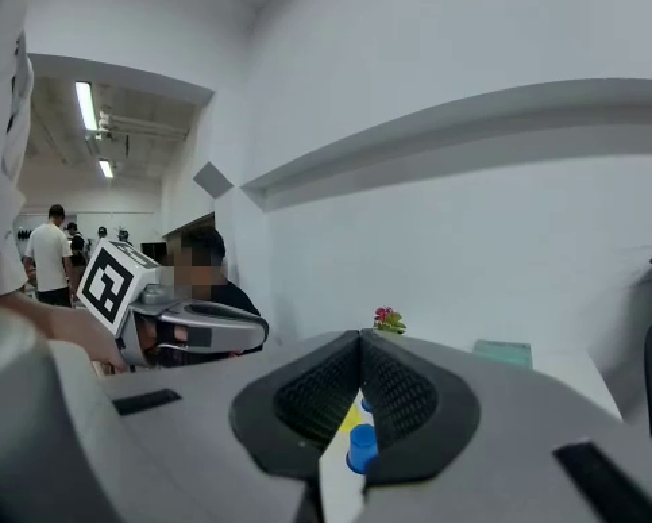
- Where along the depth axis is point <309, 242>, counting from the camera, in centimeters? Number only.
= 99.3
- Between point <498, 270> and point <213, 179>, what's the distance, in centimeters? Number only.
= 148.7
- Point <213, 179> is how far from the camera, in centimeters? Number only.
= 115.9
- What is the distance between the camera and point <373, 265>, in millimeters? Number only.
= 766
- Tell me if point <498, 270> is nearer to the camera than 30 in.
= Yes.
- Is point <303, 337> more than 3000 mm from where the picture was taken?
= No.
